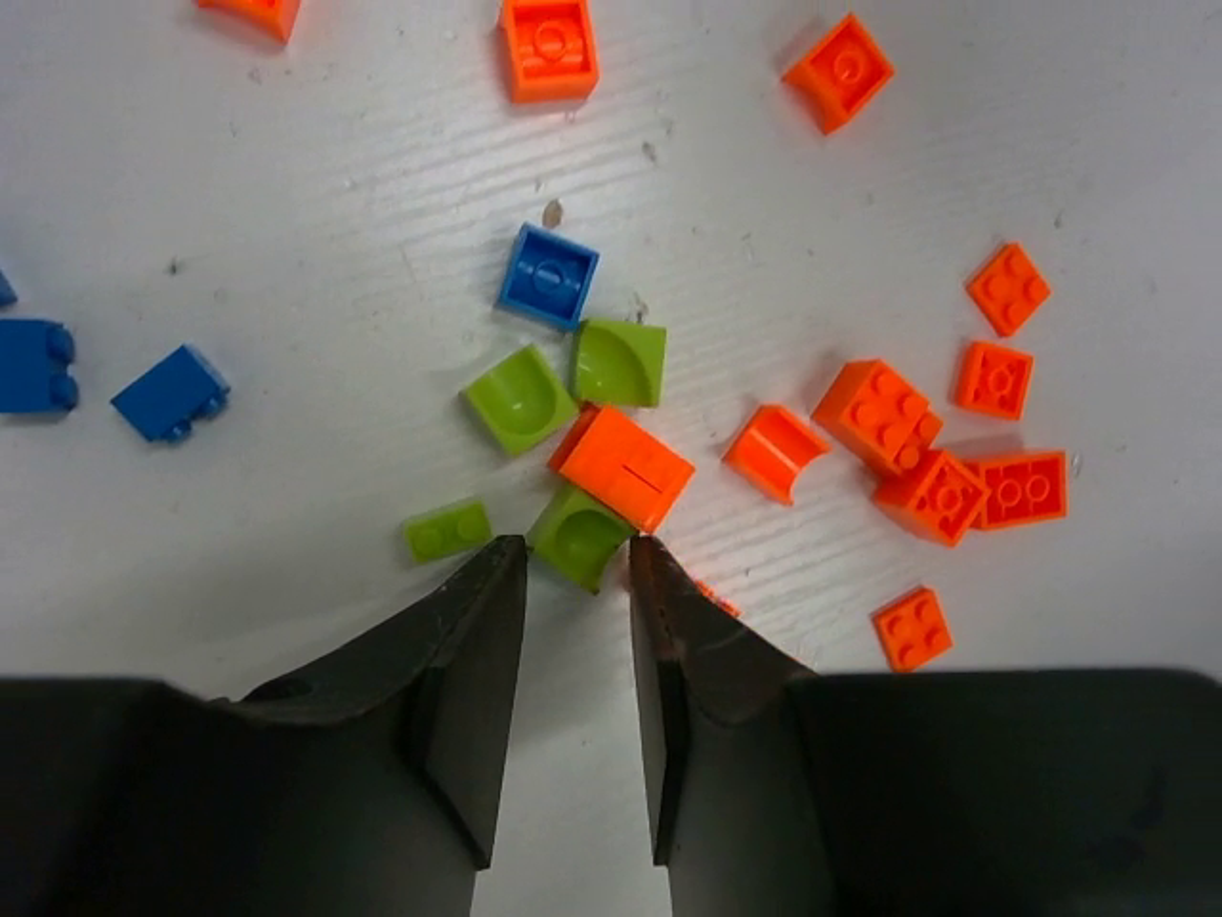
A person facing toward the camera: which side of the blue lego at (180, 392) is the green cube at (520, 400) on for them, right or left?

left

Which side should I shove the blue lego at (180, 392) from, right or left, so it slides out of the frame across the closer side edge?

right

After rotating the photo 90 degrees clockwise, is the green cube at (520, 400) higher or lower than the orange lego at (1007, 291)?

higher

